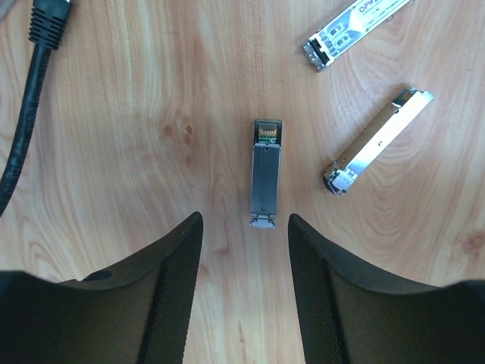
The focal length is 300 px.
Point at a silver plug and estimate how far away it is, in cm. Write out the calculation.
Position in the image: (266, 173)
Edges: (263, 227), (268, 120)
Size in pixels = √((268 - 263)² + (227 - 120)²) = 107 px
True size ≈ 5.6 cm
Distance from the camera = focal length × true size / size in pixels = 300 × 5.6 / 107 = 15.7 cm
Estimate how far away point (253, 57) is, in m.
0.134
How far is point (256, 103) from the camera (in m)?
0.142
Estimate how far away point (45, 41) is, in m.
0.129
